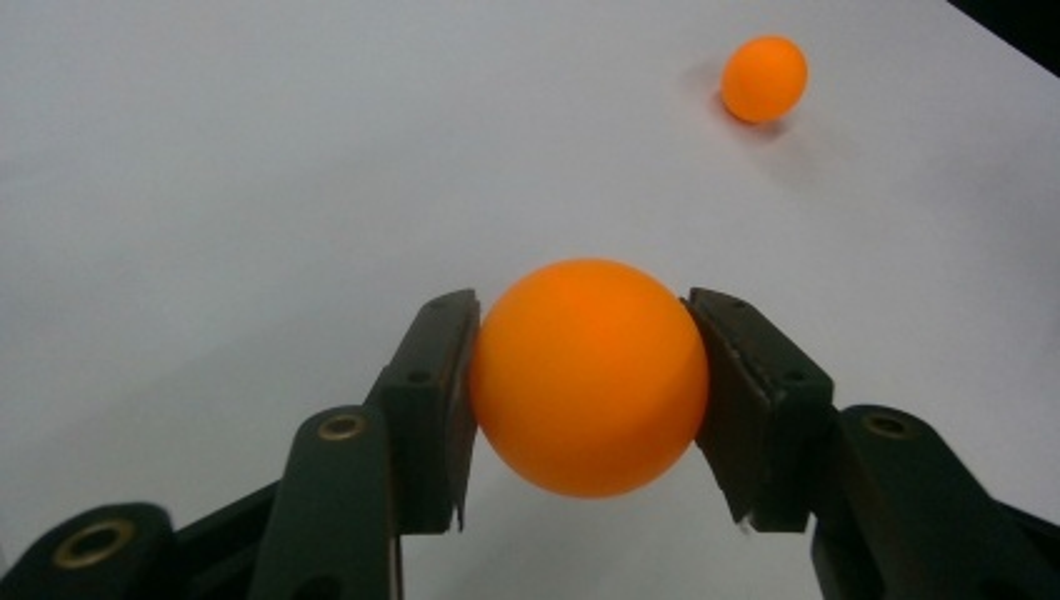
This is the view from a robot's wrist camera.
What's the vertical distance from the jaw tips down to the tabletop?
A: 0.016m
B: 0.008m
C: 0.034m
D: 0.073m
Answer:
D: 0.073m
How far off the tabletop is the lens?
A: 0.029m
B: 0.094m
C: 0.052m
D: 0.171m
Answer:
D: 0.171m
